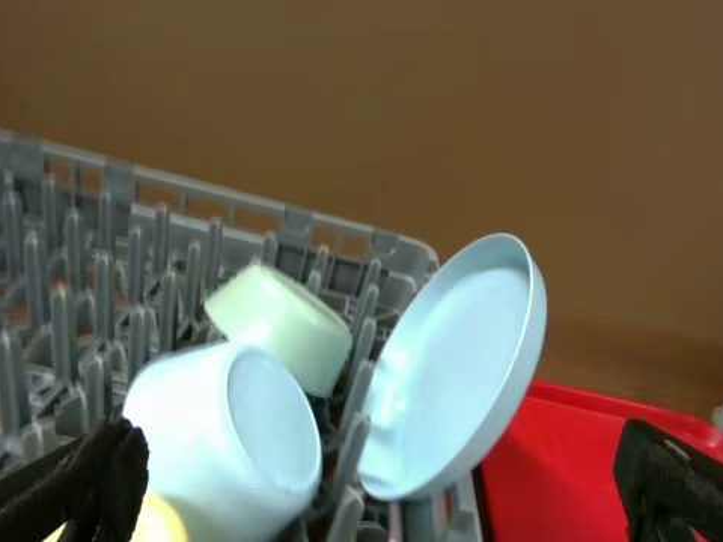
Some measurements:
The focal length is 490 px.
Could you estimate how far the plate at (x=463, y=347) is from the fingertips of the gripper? Estimated at 24.8cm.
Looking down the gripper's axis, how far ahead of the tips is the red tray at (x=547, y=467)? I'd say 23.2cm.
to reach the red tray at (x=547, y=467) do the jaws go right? yes
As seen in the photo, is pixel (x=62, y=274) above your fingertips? Yes.
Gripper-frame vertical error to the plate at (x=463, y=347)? It's 12.2cm down in the gripper's frame.
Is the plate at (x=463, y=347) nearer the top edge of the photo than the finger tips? Yes.
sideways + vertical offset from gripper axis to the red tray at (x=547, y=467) You'd move 14.2cm right and 26.3cm down.
